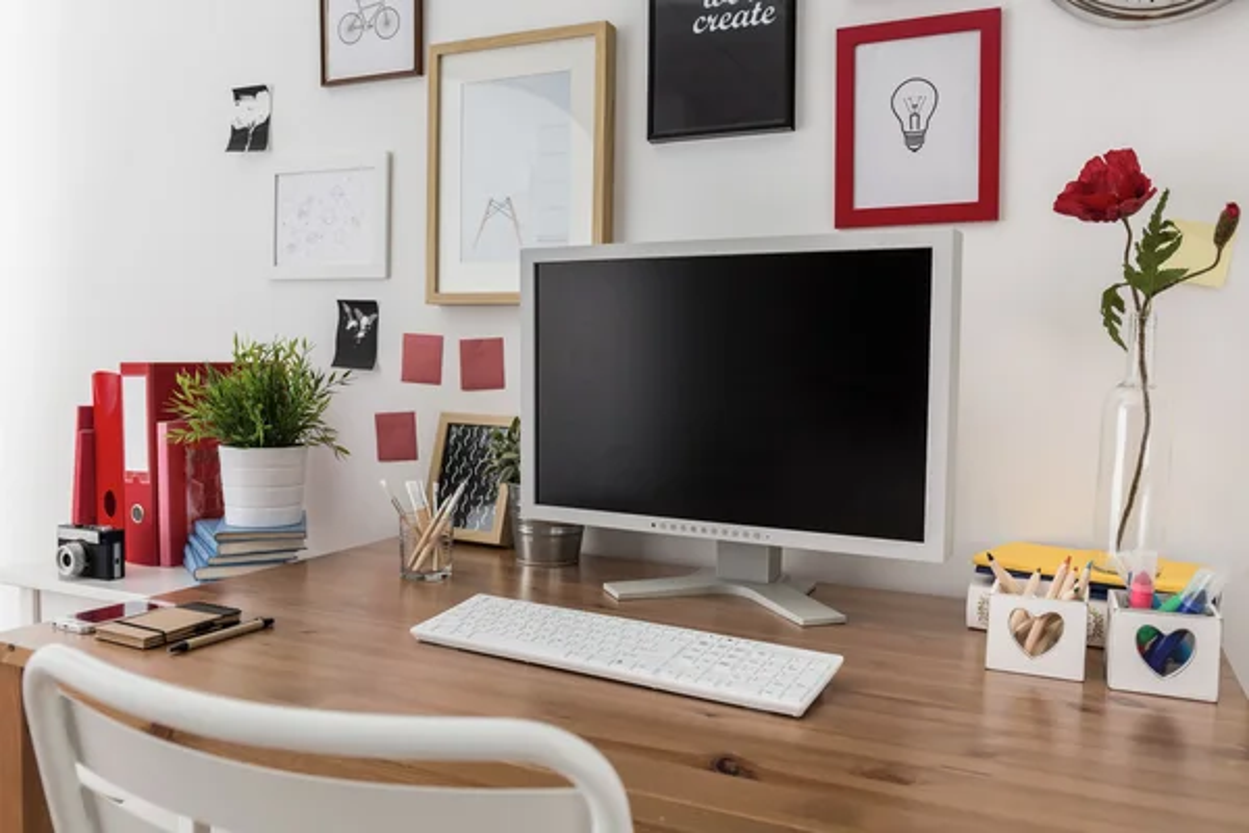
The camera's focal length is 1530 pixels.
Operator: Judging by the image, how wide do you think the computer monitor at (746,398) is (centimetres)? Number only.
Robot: 50.7
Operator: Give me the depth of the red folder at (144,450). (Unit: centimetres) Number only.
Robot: 224.3
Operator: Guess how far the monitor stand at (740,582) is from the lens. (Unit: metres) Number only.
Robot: 1.880
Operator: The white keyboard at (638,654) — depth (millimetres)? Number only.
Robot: 1588
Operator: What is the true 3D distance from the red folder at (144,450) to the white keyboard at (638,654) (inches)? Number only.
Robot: 39.0
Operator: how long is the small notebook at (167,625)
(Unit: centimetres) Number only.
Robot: 15.7
